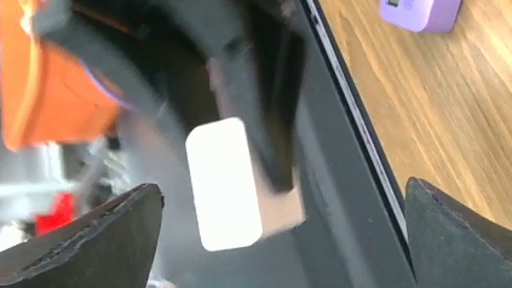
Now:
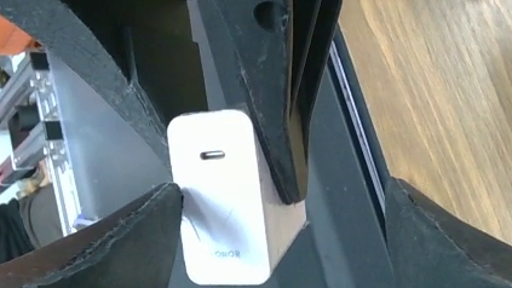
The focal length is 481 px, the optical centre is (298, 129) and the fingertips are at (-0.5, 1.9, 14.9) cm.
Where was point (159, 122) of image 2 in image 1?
[184, 131]
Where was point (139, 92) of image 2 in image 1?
[170, 110]
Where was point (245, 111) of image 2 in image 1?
[239, 119]
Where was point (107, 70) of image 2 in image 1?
[147, 96]
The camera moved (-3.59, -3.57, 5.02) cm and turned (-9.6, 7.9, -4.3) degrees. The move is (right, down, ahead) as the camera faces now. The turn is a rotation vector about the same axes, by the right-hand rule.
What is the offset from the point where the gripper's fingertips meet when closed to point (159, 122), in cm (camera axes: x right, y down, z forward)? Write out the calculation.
Same point in image 1: (184, 131)
Lens distortion: small
Corrected for the turn = (184, 131) rotated by (9.6, -7.9, 4.3) degrees = (112, 36)
Shift in y = 36 − 122 = -86 px
Pixels from centre = 36 − 129 = -93 px
Depth = (focal length × move down − pixels from centre × move ahead) ÷ shift = (481 × (-3.57) − (-93) × 5.02) ÷ (-86) = (-1717.17 − (-466.86)) ÷ (-86) = -1250.31 ÷ (-86) = 14.5 cm
Right of the camera = (x − centre x) × depth ÷ focal length = (159 − 298) × 14.5 ÷ 481 = -4.2 cm
Down from the camera = (y − centre y) × depth ÷ focal length = (122 − 129) × 14.5 ÷ 481 = -0.2 cm
Offset = (right, down, depth) − fingertips = (-4.2, -0.2, 14.5) − (-0.5, 1.9, 14.9) = (-3.7, -2.1, -0.4) cm
Between the fingers? maybe
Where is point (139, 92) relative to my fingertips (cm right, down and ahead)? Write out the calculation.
Same point in image 1: (170, 110)
Lens distortion: small
Corrected for the turn = (170, 110) rotated by (9.6, -7.9, 4.3) degrees = (97, 12)
Shift in y = 12 − 92 = -80 px
Pixels from centre = 12 − 129 = -117 px
Depth = (focal length × move down − pixels from centre × move ahead) ÷ shift = (481 × (-3.57) − (-117) × 5.02) ÷ (-80) = (-1717.17 − (-587.34)) ÷ (-80) = -1129.83 ÷ (-80) = 14.1 cm
Right of the camera = (x − centre x) × depth ÷ focal length = (139 − 298) × 14.1 ÷ 481 = -4.7 cm
Down from the camera = (y − centre y) × depth ÷ focal length = (92 − 129) × 14.1 ÷ 481 = -1.1 cm
Offset = (right, down, depth) − fingertips = (-4.7, -1.1, 14.1) − (-0.5, 1.9, 14.9) = (-4.2, -3.0, -0.8) cm
Between the fingers? no
